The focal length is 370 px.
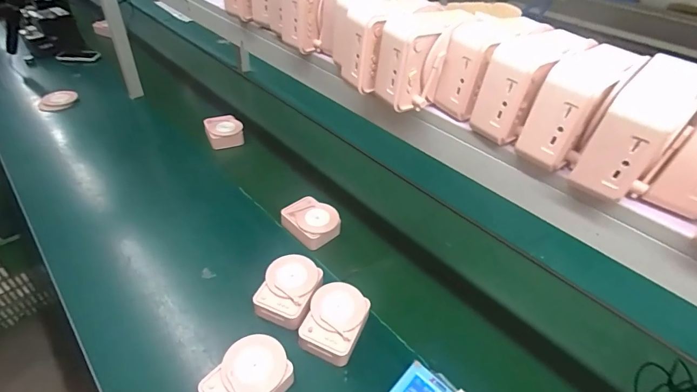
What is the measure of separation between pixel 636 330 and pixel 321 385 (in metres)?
0.605

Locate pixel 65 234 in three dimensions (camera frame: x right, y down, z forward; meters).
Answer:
(-1.152, 0.155, 1.509)

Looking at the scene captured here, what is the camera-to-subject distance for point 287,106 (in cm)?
144.5

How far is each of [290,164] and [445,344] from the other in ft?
2.556

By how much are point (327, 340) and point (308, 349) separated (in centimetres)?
4.0

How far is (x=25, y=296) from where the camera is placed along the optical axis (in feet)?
4.475

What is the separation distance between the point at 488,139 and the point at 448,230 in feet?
1.901

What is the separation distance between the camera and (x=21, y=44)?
1.465 metres

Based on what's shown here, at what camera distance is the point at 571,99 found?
12.72 inches

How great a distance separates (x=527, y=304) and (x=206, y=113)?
1.239 m

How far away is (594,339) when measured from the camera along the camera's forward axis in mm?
747

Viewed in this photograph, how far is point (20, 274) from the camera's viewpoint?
131.7 cm

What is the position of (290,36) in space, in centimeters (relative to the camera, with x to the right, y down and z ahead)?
(-8.7, -23.9, 55.7)

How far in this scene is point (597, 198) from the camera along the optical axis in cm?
34.6

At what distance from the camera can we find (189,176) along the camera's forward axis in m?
1.376

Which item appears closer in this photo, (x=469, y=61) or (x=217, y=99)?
(x=469, y=61)

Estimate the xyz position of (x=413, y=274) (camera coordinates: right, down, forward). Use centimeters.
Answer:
(14.6, 17.7, 84.2)

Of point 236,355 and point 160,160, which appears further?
point 160,160

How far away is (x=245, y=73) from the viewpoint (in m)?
1.586

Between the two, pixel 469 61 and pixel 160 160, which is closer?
pixel 469 61

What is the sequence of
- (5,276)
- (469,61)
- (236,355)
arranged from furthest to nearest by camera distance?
1. (5,276)
2. (236,355)
3. (469,61)

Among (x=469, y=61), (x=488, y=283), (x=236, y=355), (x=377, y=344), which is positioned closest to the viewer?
(x=469, y=61)

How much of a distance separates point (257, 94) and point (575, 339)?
1357 mm
